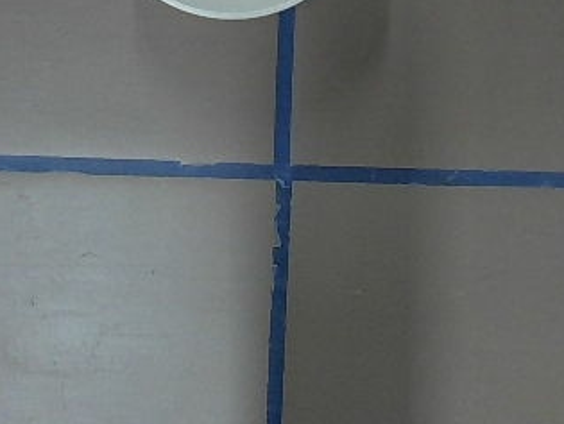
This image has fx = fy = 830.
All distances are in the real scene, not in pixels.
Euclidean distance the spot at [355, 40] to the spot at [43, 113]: 7.6 inches
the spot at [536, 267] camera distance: 20.9 inches
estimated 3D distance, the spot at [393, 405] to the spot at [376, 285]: 3.1 inches
